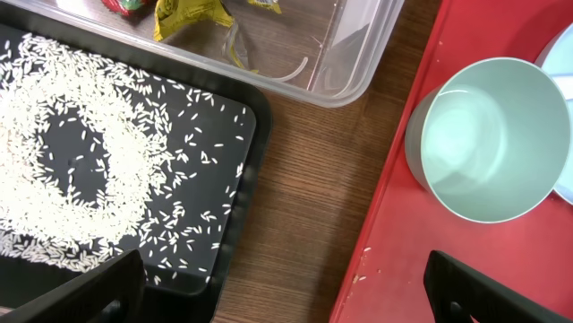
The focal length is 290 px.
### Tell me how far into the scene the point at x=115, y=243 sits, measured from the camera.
roughly 22.6 cm

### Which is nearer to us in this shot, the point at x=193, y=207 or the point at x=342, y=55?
the point at x=342, y=55

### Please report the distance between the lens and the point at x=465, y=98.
roughly 24.7 cm

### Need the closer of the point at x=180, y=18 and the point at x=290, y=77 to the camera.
the point at x=180, y=18

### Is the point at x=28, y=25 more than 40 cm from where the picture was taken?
nope

